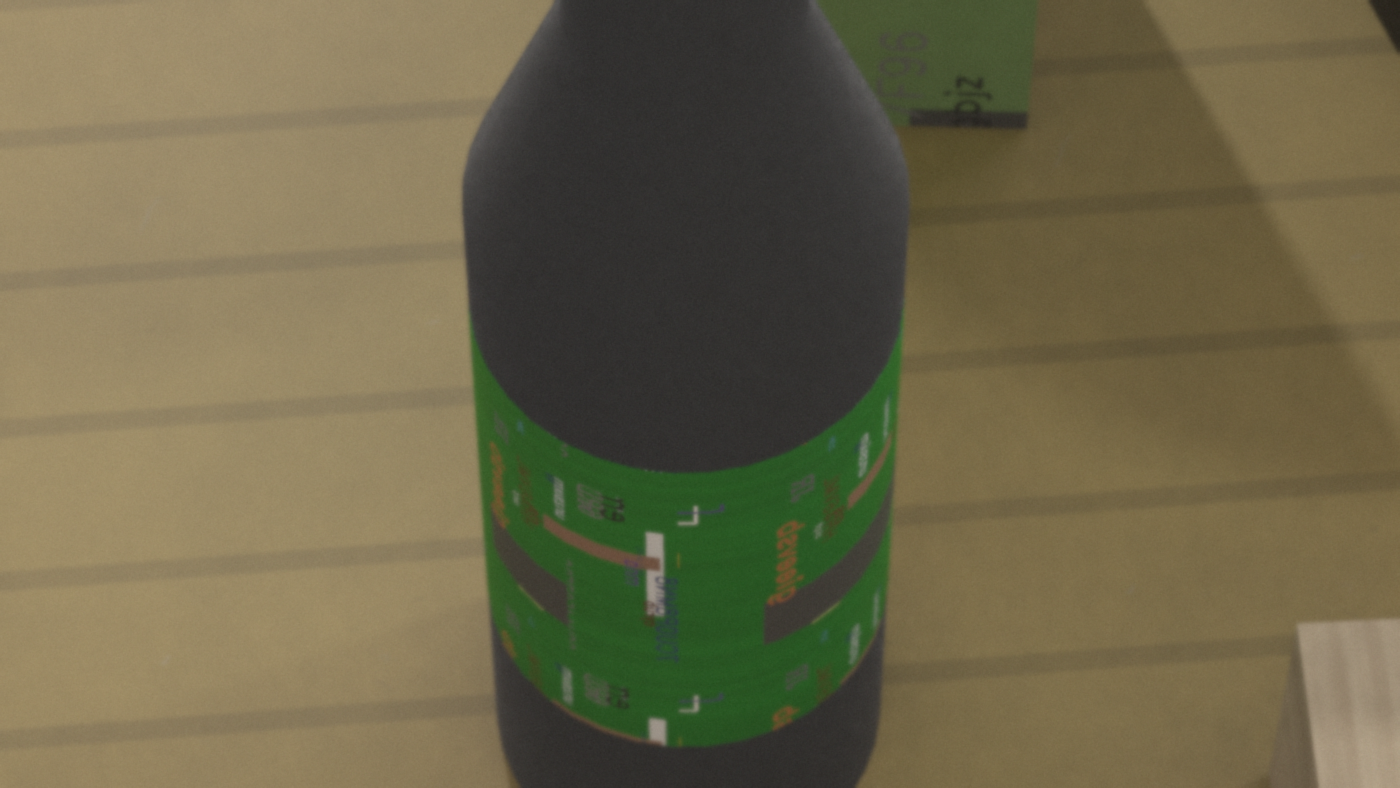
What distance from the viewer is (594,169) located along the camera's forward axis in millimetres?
661

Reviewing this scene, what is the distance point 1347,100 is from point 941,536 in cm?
11.1

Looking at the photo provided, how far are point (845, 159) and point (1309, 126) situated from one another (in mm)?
216

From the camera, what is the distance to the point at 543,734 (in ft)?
2.544

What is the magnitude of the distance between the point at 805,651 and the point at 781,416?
0.066 meters

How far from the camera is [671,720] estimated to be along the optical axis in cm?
75.3

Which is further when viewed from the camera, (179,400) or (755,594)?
(179,400)

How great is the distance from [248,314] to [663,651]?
0.141 m

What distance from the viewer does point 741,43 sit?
643 millimetres

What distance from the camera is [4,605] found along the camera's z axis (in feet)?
2.687

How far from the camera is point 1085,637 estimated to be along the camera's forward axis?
0.816 meters

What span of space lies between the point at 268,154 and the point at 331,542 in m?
0.077

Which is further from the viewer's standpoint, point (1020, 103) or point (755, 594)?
point (1020, 103)

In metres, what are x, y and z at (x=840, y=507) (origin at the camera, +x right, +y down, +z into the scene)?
(0.020, 0.016, 0.721)

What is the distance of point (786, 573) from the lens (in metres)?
0.725

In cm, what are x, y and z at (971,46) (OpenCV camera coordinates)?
(4.4, -5.7, 85.0)

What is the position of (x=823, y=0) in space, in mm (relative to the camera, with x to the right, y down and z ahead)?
(20, -64, 841)

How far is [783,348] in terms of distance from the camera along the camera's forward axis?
0.678 m

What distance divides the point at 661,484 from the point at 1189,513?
154 mm

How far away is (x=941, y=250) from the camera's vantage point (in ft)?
2.809

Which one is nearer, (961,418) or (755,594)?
(755,594)
